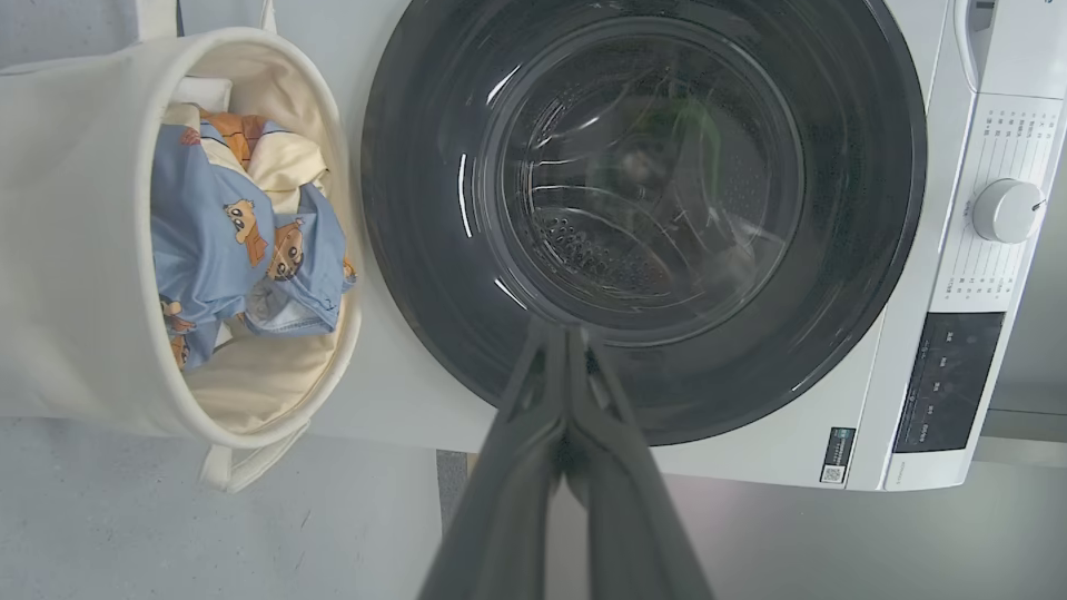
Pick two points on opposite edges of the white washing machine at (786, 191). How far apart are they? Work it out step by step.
True size ≈ 60.3 cm
Endpoints: (357, 191), (1047, 191)
Size in pixels = 1047 - 357 = 690 px
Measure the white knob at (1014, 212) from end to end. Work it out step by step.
True size ≈ 5.5 cm
Endpoints: (975, 201), (1039, 220)
Size in pixels = √((1039 - 975)² + (220 - 201)²) = 67 px
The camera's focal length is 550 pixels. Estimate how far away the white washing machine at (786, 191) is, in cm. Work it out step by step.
Distance = focal length · true size / size in pixels = 550 · 60.3 / 690 = 48.1 cm
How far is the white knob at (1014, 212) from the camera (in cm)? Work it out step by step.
Distance = focal length · true size / size in pixels = 550 · 5.5 / 67 = 45.1 cm
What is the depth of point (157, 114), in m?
0.296
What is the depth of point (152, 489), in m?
0.546
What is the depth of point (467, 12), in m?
0.449
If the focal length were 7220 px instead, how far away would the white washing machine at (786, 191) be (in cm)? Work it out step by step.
Distance = focal length · true size / size in pixels = 7220 · 60.3 / 690 = 631.0 cm
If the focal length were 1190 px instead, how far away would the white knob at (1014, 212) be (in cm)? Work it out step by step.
Distance = focal length · true size / size in pixels = 1190 · 5.5 / 67 = 97.7 cm
